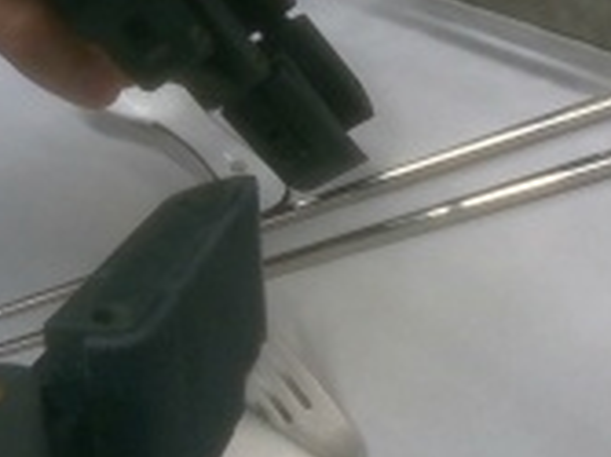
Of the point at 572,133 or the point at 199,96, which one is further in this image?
the point at 572,133

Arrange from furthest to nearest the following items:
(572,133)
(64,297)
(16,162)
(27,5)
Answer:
(16,162) > (64,297) > (572,133) > (27,5)

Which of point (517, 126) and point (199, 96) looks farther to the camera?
point (517, 126)

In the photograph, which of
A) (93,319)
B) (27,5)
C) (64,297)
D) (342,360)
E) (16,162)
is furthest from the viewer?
(16,162)

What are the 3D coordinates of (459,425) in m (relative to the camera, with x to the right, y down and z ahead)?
(0.039, 0.049, 0.200)

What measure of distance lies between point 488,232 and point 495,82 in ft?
0.24

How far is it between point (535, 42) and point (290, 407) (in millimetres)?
167

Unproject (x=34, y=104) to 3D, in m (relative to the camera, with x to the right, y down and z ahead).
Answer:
(-0.114, -0.055, 0.365)

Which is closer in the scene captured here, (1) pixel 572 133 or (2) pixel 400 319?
(2) pixel 400 319

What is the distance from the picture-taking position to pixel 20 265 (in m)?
0.29

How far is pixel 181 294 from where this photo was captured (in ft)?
0.25

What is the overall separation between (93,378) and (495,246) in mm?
181

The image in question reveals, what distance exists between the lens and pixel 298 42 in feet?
0.80

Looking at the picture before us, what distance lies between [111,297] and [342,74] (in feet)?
0.62

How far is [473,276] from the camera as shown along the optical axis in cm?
22.9

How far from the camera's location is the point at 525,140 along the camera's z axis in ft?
0.84

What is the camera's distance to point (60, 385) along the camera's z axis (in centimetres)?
7.1

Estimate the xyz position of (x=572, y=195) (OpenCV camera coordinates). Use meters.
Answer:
(0.083, -0.010, 0.237)

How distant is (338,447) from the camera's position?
204mm

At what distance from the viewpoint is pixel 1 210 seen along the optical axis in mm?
319

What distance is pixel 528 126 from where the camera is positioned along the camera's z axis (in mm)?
259

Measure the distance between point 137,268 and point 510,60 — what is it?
240 millimetres
